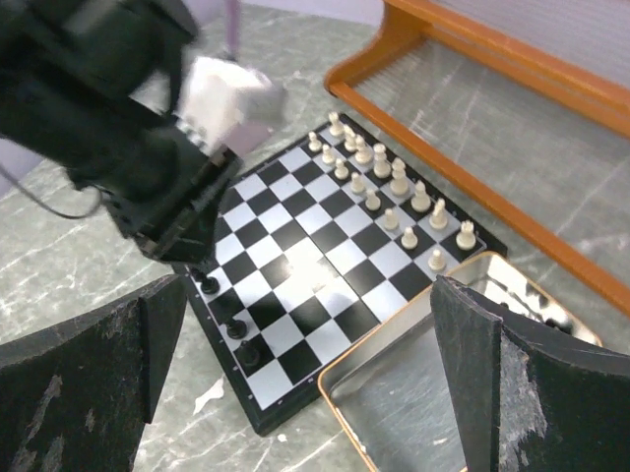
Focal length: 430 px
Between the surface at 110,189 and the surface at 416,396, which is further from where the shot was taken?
The surface at 416,396.

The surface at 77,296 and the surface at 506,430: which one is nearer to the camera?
The surface at 506,430.

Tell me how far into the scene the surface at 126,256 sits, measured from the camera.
528 mm.

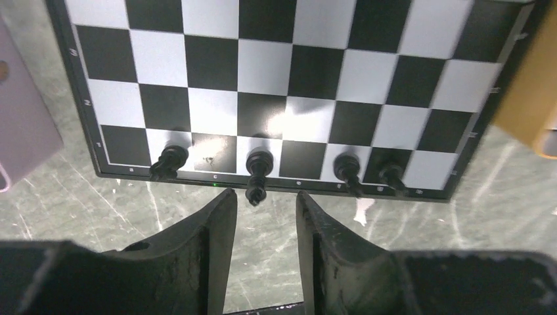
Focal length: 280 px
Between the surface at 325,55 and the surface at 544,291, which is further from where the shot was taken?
The surface at 325,55.

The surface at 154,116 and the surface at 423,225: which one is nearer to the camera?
The surface at 154,116.

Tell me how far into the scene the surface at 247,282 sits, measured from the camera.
308 mm.

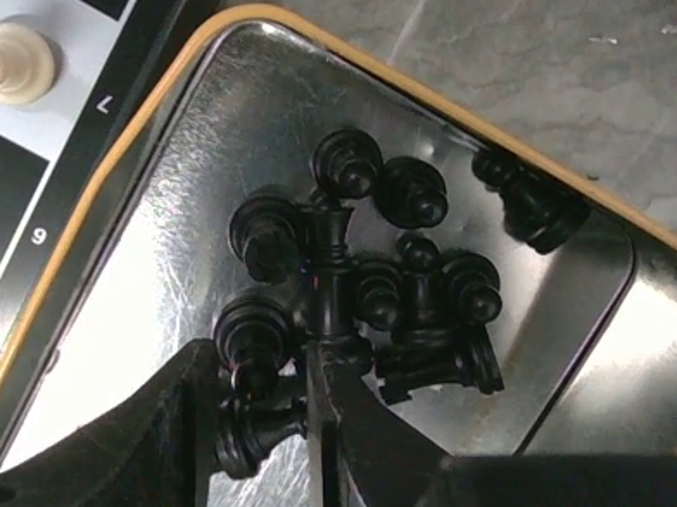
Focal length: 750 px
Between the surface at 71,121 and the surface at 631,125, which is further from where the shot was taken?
The surface at 631,125.

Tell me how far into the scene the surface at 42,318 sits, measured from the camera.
160 mm.

